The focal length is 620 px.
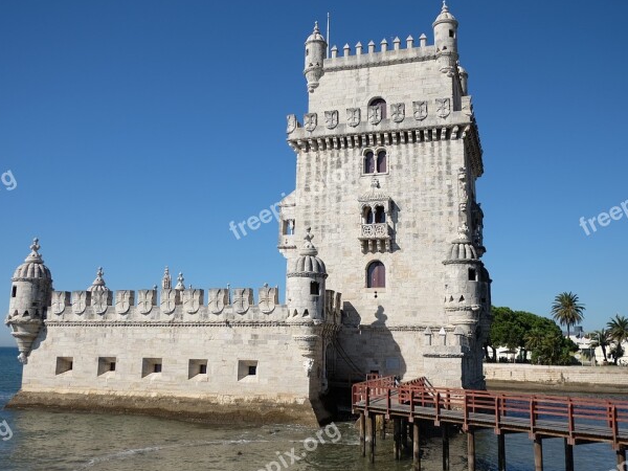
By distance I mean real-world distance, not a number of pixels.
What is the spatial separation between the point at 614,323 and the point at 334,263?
172 ft

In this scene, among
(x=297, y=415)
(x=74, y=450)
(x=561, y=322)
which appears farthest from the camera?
(x=561, y=322)

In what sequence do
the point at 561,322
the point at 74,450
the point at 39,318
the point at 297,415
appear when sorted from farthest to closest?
the point at 561,322, the point at 39,318, the point at 297,415, the point at 74,450

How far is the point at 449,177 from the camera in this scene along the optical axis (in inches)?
1341

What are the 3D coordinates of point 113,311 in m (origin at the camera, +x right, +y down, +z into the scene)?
(-11.15, 4.22, 34.58)

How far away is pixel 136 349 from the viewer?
33.8 meters

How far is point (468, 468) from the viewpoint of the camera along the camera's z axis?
2174cm

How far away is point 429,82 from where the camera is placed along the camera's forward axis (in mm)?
35792

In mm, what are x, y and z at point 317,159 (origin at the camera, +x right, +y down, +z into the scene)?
(217, -4471, 36615)

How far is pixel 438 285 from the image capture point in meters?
33.3

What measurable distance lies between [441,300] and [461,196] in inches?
225

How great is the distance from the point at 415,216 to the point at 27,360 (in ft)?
77.0

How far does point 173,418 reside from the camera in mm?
31598

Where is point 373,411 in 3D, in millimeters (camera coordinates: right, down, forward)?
(2334, 6957, 24577)

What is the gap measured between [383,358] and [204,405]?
32.0 feet

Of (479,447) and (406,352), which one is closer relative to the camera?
(479,447)

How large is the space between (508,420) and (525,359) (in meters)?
61.2

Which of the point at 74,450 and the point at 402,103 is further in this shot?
the point at 402,103

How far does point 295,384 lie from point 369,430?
22.8ft

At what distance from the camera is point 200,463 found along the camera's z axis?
23.2 meters

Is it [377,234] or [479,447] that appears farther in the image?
[377,234]

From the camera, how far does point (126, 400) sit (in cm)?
3310

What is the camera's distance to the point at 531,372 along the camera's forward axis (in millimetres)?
60485
